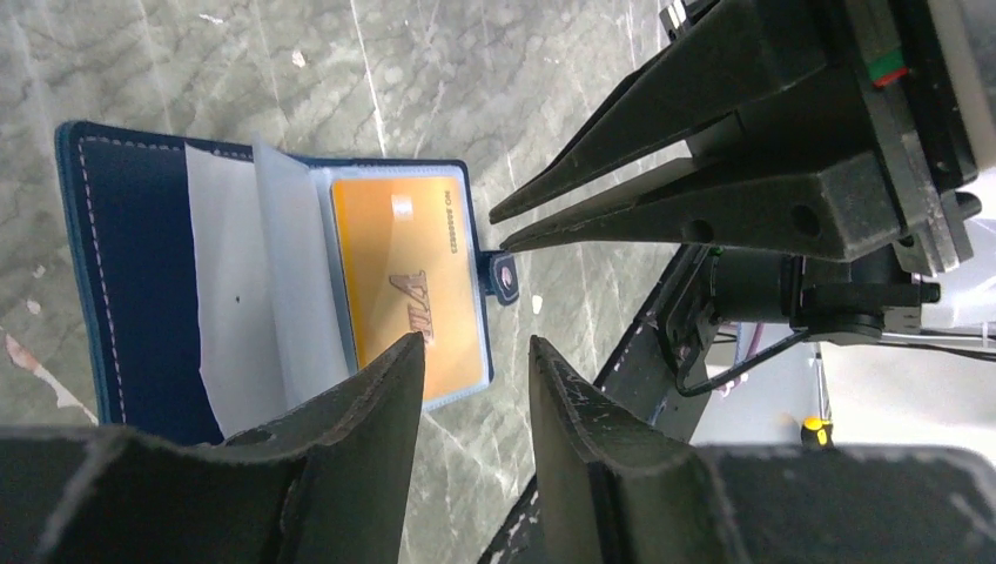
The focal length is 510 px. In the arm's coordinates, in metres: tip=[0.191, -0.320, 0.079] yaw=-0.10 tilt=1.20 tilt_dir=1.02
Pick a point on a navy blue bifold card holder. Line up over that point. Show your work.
Navy blue bifold card holder: at (122, 167)
Spot straight below the gripper: (352, 342)
Offset right in the picture ≈ -0.084 m
Offset up in the picture ≈ 0.038 m
Picture right, in the arm's axes = (cos(yaw), sin(yaw)) = (cos(-0.10), sin(-0.10)) = (0.995, -0.100)
Picture up, in the arm's axes = (-sin(yaw), cos(yaw)) = (0.100, 0.995)
Move = offset right * picture right + offset up * picture up = -0.084 * (0.995, -0.100) + 0.038 * (0.100, 0.995) = (-0.080, 0.046) m
Target = tip + move = (0.191, -0.320) + (-0.080, 0.046) = (0.111, -0.274) m
Distance to move = sqrt((-0.080)^2 + 0.046^2) = 0.092 m
Lined up to begin with (within 0.02 m)? 0.092 >= 0.02, so no
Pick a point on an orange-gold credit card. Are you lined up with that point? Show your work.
Orange-gold credit card: at (399, 214)
Spot straight below the gripper: (352, 342)
Offset right in the picture ≈ 0.004 m
Offset up in the picture ≈ 0.048 m
Picture right, in the arm's axes = (cos(yaw), sin(yaw)) = (cos(-0.10), sin(-0.10)) = (0.995, -0.100)
Picture up, in the arm's axes = (-sin(yaw), cos(yaw)) = (0.100, 0.995)
Move = offset right * picture right + offset up * picture up = 0.004 * (0.995, -0.100) + 0.048 * (0.100, 0.995) = (0.009, 0.047) m
Target = tip + move = (0.191, -0.320) + (0.009, 0.047) = (0.200, -0.273) m
Distance to move = sqrt(0.009^2 + 0.047^2) = 0.048 m
Lined up (within 0.02 m)? 0.048 >= 0.02, so no
